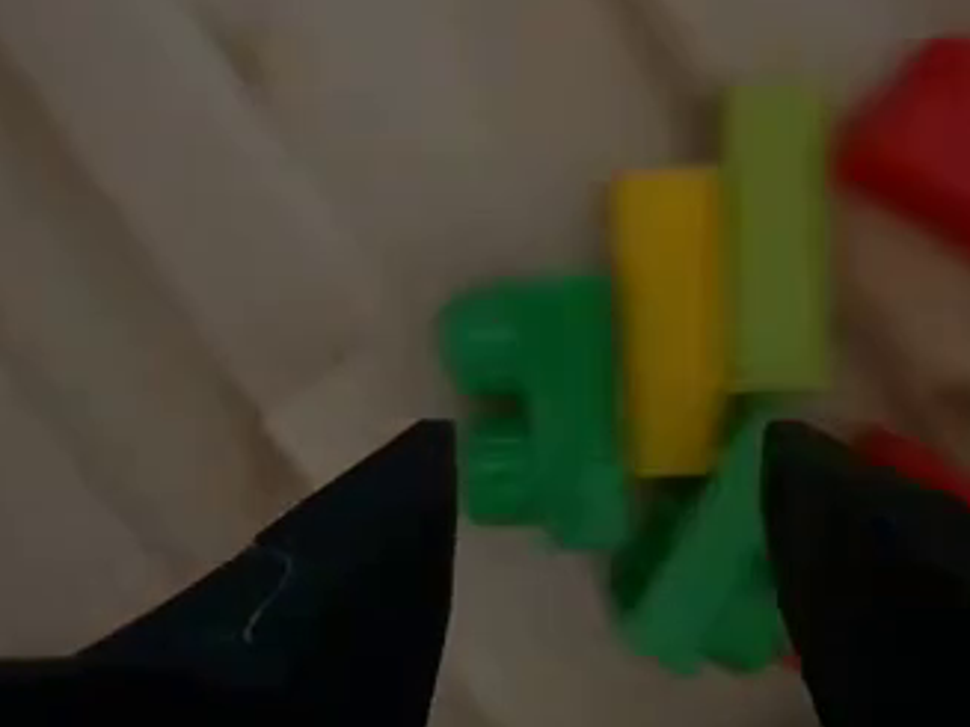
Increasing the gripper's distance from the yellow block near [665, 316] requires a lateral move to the left.
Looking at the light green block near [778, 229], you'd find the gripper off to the left in this shot.
